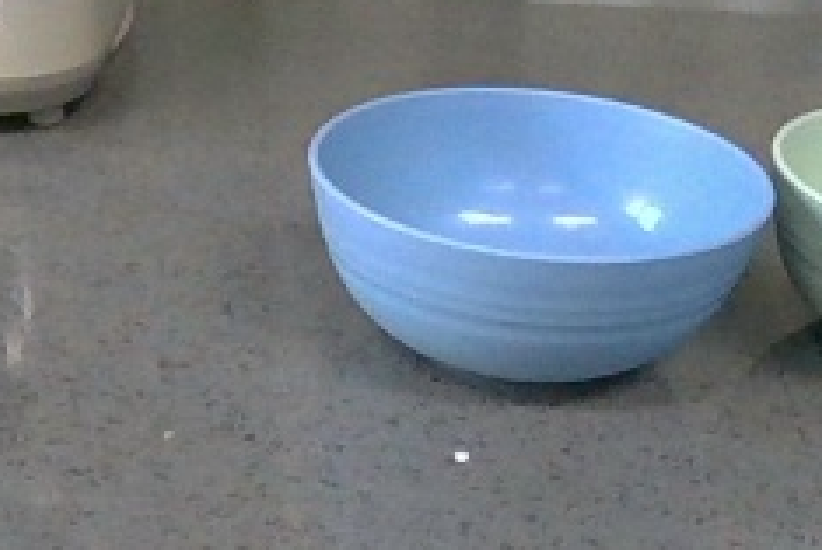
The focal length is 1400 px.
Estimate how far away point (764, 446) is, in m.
0.391
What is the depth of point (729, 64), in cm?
71.1
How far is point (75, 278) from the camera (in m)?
0.462
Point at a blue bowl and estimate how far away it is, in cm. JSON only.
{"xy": [634, 218], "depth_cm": 45.3}
